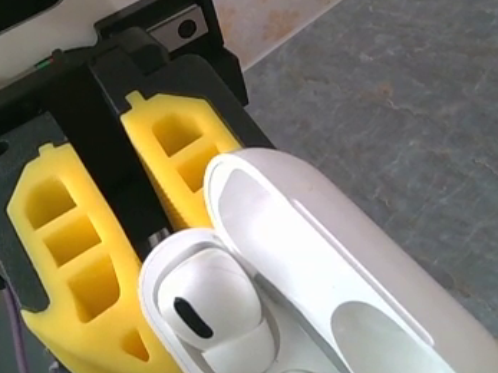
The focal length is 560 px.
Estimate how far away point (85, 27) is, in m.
0.160
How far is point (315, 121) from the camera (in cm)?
58.4
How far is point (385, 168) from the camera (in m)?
0.498
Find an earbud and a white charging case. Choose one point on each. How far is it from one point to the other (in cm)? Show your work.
Earbud: pixel (207, 299), depth ≈ 8.6 cm
White charging case: pixel (360, 317), depth ≈ 7.8 cm
Difference across the image ≈ 2.1 cm
Depth difference = 8.6 − 7.8 = 0.8 cm
Straight-line distance = √(difference across the image² + depth difference²) = √(2.1² + 0.8²) = 2.2 cm
